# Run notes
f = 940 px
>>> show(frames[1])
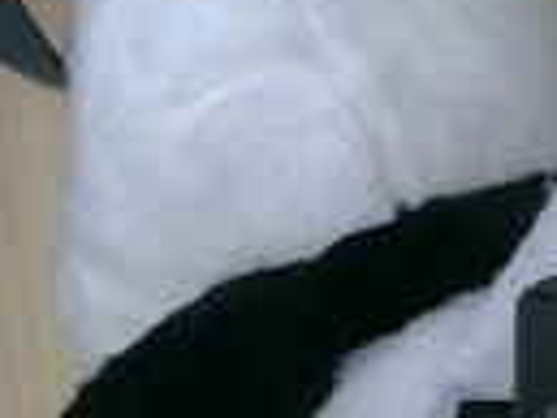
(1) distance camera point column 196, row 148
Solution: 15.1 cm
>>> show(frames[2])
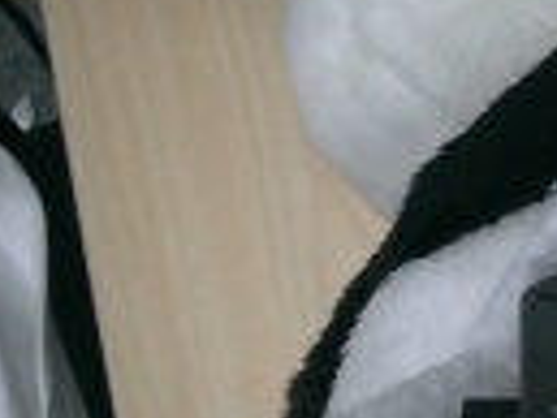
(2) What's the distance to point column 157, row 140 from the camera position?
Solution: 27.8 cm
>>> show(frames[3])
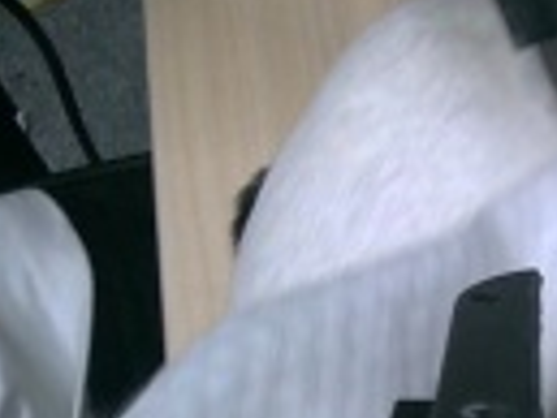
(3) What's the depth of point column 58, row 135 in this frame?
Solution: 120.9 cm
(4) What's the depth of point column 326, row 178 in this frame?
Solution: 15.3 cm
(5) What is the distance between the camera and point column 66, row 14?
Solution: 130.6 cm
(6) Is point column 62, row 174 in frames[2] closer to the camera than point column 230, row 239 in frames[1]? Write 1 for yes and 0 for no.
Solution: 0
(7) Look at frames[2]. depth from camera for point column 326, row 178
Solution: 25.1 cm
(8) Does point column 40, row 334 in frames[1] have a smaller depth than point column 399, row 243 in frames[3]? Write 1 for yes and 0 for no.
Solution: 0
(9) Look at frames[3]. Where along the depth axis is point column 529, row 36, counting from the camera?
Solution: 12.1 cm
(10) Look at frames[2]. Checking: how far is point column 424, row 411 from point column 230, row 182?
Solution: 16.8 cm
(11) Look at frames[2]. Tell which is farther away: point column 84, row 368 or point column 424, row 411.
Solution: point column 84, row 368
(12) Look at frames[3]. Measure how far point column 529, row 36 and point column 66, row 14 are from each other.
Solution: 123.8 cm
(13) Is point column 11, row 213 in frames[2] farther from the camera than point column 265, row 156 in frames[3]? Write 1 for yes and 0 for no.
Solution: 1
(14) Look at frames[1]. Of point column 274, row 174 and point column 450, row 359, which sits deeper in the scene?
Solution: point column 274, row 174
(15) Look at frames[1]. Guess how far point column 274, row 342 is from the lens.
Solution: 12.4 cm
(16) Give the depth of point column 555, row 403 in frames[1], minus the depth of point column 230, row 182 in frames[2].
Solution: -18.7 cm
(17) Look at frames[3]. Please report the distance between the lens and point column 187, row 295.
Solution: 27.2 cm
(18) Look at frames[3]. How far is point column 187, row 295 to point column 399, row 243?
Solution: 14.6 cm
